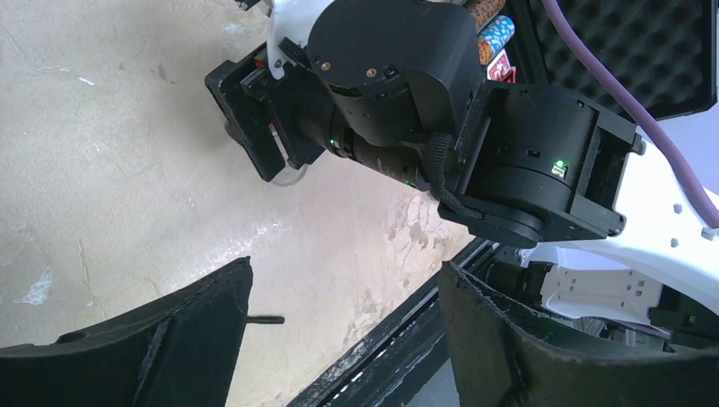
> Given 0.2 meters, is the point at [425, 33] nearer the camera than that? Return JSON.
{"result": true}
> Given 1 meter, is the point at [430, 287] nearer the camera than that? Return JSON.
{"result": true}
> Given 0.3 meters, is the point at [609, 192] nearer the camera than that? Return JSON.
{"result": true}
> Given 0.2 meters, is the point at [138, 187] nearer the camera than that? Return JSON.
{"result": false}
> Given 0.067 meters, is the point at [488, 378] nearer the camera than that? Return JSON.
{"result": false}
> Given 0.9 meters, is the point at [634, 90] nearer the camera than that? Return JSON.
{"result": true}
